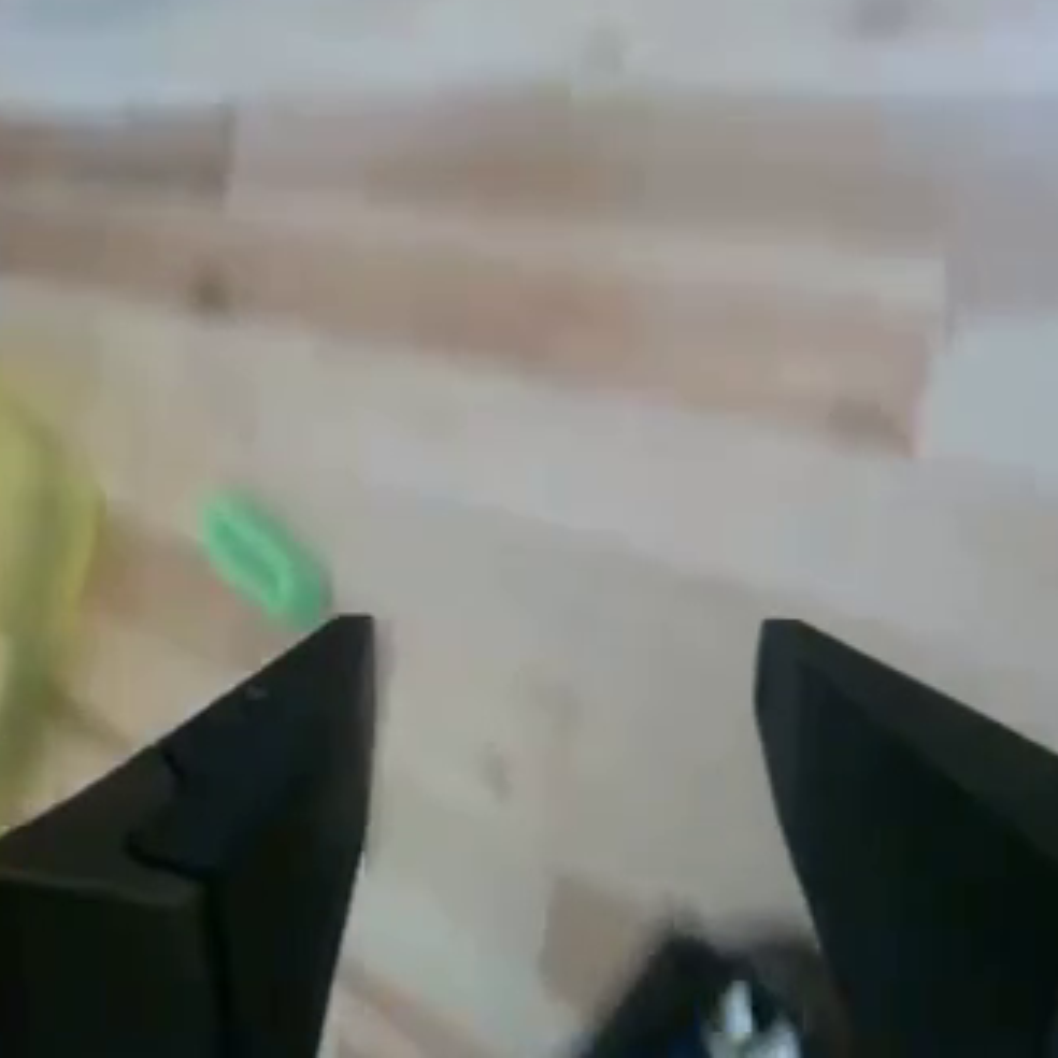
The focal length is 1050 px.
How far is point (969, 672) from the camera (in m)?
0.238
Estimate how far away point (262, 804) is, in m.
0.069
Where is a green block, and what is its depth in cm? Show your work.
Pixel: (262, 562)
Opposite edges: (236, 591), (293, 534)
Apparent size = √((293 - 236)² + (591 - 534)²) = 81 px
Physical size ≈ 2.9 cm
Distance = focal length × physical size / apparent size = 1050 × 2.9 / 81 = 37.6 cm
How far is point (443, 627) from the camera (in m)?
0.334
